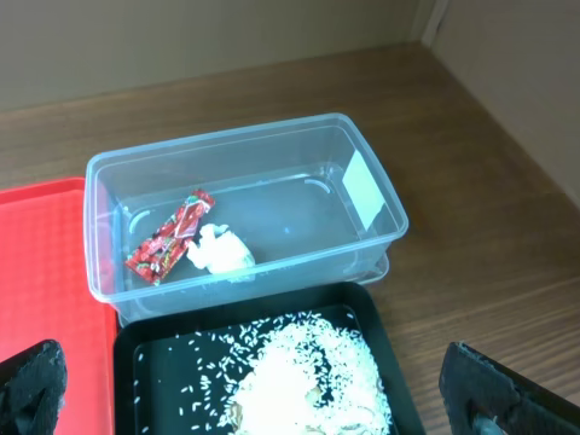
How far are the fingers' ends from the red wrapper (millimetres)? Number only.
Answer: 383
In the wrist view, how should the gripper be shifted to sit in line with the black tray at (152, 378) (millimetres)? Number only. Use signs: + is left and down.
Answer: [103, 246]
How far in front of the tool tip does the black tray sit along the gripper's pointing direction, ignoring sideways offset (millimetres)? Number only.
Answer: 222
